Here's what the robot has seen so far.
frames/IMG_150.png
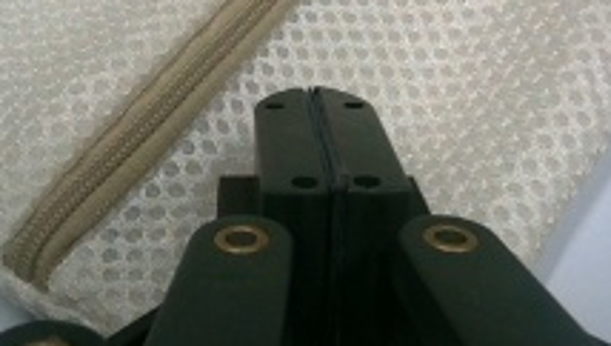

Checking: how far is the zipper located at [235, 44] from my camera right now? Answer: 10.7cm
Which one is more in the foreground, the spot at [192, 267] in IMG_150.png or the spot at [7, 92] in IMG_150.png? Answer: The spot at [192, 267] in IMG_150.png
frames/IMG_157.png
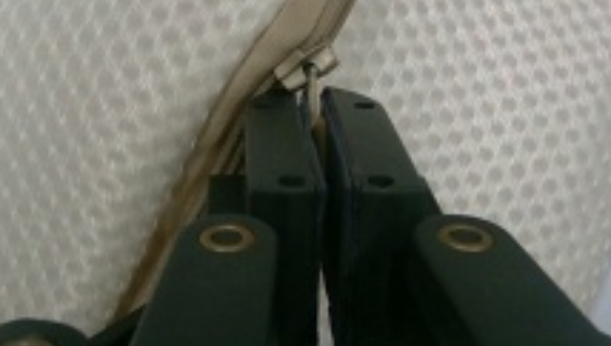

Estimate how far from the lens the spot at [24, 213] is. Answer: 11.4cm
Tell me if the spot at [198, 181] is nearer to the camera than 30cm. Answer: Yes
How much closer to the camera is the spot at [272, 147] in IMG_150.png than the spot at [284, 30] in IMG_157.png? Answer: 2.2cm
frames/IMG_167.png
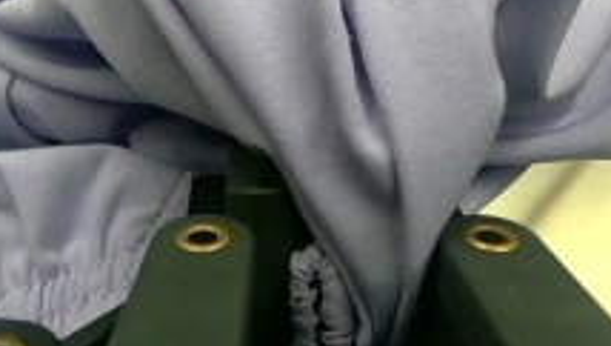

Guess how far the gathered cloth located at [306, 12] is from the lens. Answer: 7.6cm
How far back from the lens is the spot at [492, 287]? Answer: 7.0cm
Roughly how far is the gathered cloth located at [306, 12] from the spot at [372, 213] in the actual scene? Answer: 2.7cm
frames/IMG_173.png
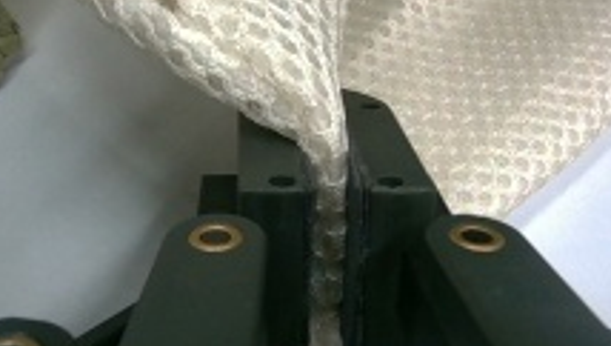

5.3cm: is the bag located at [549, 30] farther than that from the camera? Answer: Yes
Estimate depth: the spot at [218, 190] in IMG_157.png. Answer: 9.3cm
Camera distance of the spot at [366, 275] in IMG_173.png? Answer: 7.1cm
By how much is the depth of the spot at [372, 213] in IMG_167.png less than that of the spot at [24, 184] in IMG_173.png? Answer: 2.5cm
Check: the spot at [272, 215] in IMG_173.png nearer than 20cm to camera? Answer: Yes
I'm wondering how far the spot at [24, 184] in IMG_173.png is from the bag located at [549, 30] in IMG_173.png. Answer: 10.4cm
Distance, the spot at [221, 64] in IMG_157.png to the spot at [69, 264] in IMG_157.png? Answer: 4.6cm
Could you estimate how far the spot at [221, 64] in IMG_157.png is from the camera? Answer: 10.8cm
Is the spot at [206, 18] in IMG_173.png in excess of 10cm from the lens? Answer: No
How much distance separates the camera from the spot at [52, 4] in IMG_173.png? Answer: 12.4cm
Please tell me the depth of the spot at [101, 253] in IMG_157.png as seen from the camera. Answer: 11.2cm
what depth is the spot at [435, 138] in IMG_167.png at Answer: 7.9cm
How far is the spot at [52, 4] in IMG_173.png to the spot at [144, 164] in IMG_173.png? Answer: 4.2cm
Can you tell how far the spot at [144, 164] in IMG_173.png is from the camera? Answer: 11.3cm
